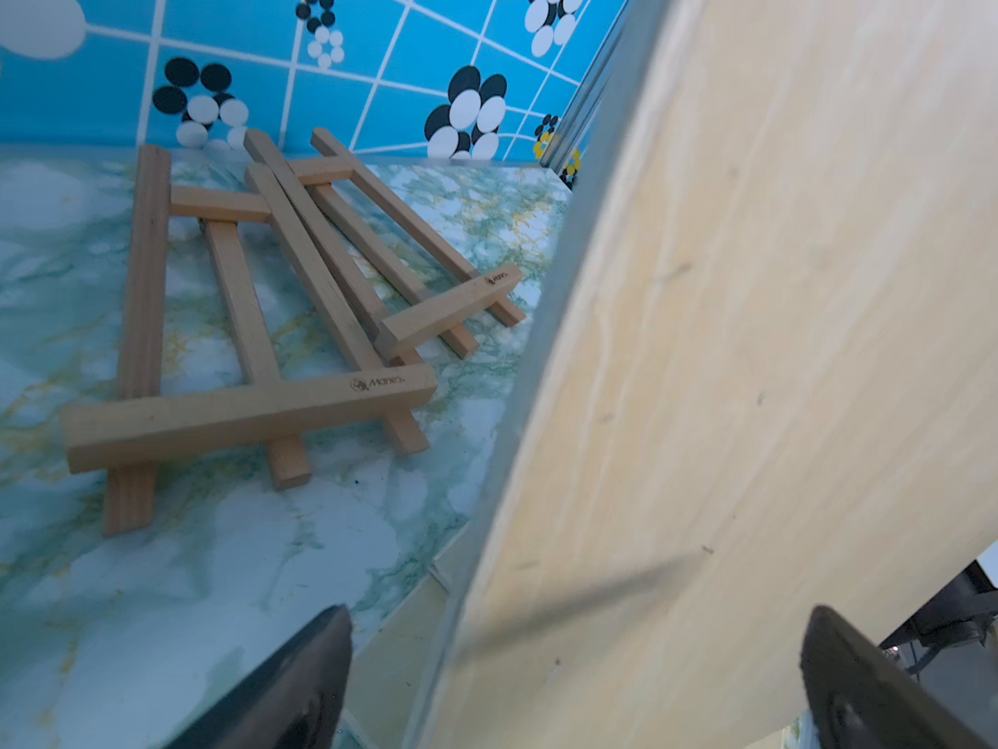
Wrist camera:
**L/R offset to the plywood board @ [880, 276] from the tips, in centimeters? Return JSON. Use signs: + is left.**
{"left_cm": -5}

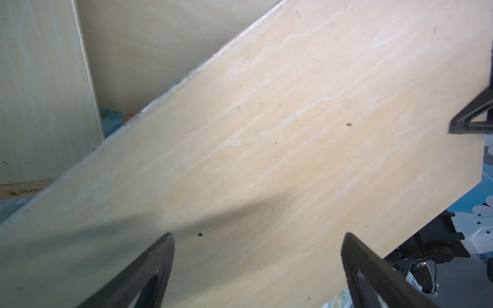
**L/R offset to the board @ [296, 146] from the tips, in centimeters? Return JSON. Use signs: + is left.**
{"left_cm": -3}

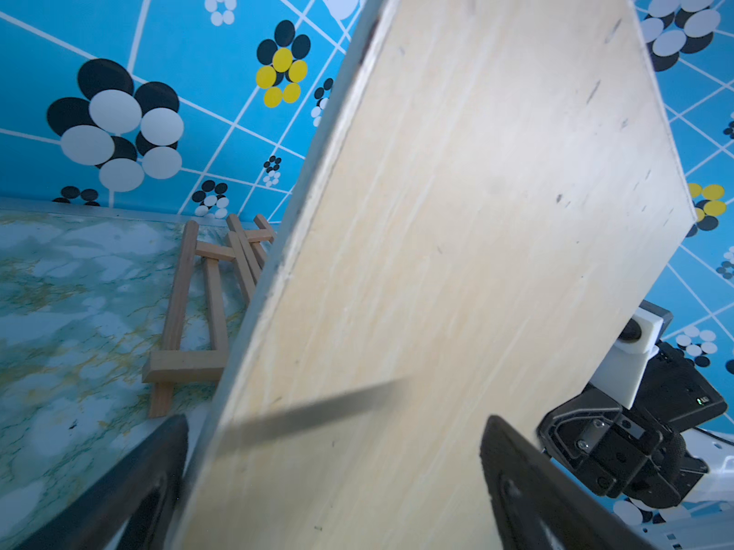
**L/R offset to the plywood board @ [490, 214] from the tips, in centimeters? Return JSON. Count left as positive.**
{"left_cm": -5}

